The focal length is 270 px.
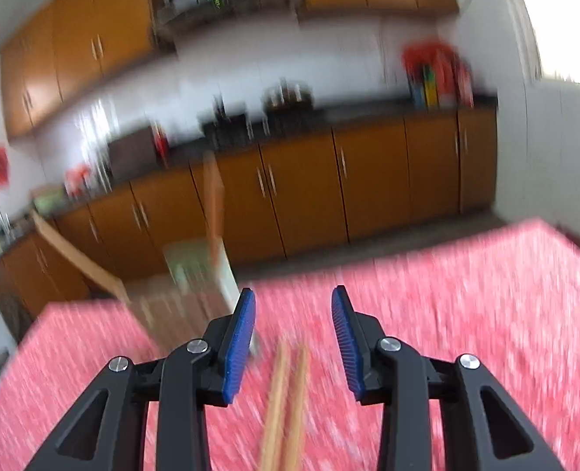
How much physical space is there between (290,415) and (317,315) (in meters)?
0.162

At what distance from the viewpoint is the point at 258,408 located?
262 millimetres

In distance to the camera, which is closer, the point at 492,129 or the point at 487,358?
the point at 487,358

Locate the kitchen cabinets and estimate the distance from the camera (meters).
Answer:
(303, 188), 1.443 meters

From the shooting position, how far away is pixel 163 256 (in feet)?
5.121

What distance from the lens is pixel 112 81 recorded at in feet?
4.676

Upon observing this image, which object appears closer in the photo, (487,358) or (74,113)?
(487,358)

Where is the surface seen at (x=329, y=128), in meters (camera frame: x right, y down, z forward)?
(0.204, -0.551, 1.304)

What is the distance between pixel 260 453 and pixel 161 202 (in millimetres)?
1443

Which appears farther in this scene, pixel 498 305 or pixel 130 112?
pixel 130 112

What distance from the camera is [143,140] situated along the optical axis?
170.4 cm

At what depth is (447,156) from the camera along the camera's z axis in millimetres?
1403

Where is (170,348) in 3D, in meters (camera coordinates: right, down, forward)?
(-0.161, 0.153, 0.315)

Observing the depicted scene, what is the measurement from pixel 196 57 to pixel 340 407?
2078mm

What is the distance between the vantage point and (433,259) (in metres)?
0.433

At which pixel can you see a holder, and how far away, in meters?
(194,288), 0.264 meters

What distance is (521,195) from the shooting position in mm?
1265

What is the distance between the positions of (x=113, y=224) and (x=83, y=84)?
100.4 centimetres

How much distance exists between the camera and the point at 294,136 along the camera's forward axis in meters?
1.314
